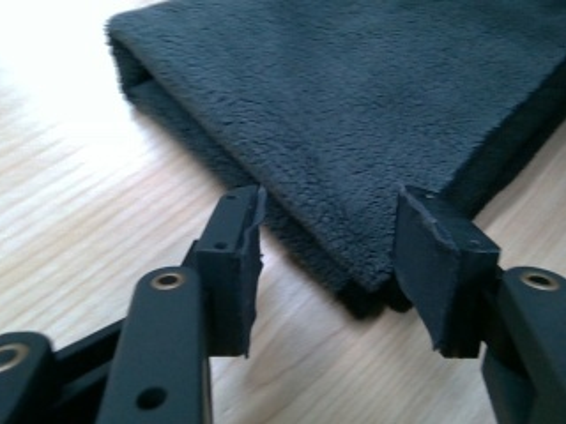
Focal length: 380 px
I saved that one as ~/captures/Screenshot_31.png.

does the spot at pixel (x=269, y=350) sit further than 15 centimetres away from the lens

no

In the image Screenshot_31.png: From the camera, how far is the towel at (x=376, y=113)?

13.2 centimetres

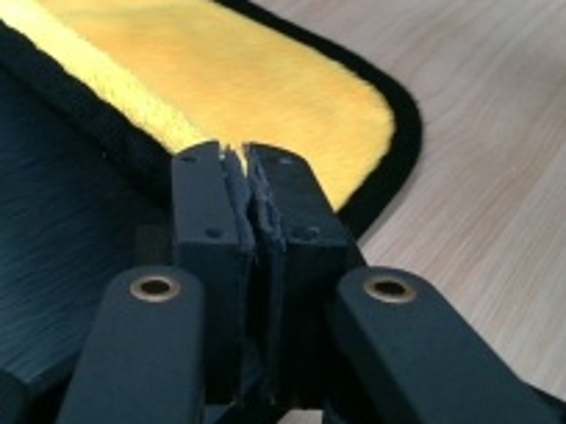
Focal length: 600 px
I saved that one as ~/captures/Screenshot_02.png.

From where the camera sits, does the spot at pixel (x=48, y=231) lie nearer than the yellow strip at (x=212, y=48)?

yes

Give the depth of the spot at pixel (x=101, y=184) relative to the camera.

17.6 centimetres

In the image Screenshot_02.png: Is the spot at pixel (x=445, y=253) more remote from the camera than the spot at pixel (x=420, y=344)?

yes

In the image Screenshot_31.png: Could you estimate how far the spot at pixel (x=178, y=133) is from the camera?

14.7 centimetres

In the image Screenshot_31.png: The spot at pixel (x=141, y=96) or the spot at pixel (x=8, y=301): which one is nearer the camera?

the spot at pixel (x=8, y=301)

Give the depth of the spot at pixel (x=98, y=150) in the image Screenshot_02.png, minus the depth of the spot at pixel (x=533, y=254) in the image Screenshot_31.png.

5.5 centimetres

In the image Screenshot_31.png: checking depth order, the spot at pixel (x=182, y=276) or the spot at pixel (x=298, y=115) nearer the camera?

the spot at pixel (x=182, y=276)

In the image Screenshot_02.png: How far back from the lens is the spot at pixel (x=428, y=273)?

18.3 centimetres

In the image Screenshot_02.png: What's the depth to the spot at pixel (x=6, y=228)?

16.3 centimetres

